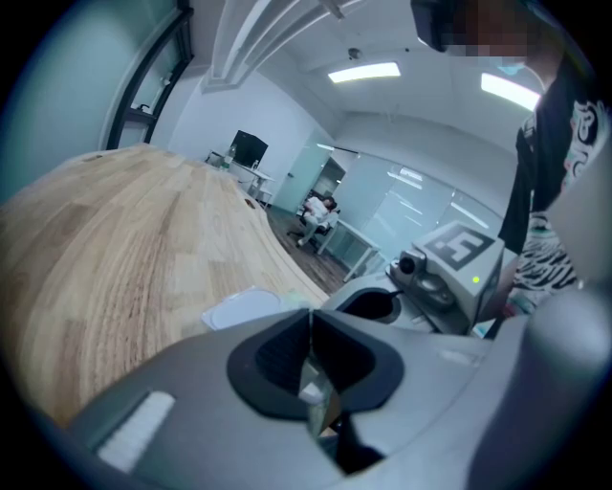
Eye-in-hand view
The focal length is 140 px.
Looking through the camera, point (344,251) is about 309 centimetres away.
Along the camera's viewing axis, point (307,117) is 298 centimetres out.
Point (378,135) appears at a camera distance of 291 centimetres.
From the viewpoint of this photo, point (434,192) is 208 centimetres away.
